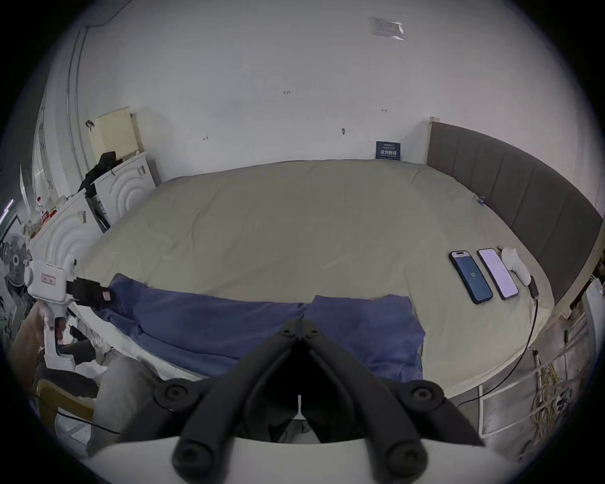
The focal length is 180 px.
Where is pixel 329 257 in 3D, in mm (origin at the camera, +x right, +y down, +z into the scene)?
(57, 33, 385)

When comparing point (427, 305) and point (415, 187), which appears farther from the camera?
point (415, 187)

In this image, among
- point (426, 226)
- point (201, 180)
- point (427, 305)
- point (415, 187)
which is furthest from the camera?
point (201, 180)

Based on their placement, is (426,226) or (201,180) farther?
(201,180)

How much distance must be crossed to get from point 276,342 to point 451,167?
3.589ft

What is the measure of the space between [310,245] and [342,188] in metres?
0.354

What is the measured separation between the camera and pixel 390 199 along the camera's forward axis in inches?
22.19

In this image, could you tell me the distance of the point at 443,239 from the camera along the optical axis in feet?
1.266

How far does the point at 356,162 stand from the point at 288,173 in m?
0.426

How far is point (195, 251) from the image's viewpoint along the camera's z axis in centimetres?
43.8

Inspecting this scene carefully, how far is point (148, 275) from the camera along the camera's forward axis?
0.378 m

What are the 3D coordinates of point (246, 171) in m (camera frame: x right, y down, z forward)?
(-0.346, -0.439, 1.017)

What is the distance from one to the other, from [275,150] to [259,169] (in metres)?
0.230

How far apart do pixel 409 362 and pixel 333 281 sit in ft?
0.651

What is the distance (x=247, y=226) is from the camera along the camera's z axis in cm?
50.5

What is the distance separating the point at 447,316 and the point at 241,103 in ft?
4.644

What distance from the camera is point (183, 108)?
0.897m

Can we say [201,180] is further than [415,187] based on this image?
Yes

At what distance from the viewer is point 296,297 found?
316 mm

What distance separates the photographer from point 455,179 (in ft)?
2.111

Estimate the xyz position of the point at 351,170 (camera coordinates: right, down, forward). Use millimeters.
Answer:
(252, -369, 850)

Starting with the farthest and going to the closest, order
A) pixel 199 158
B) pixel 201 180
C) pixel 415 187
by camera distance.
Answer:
pixel 199 158 > pixel 201 180 > pixel 415 187

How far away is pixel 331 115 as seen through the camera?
942 mm
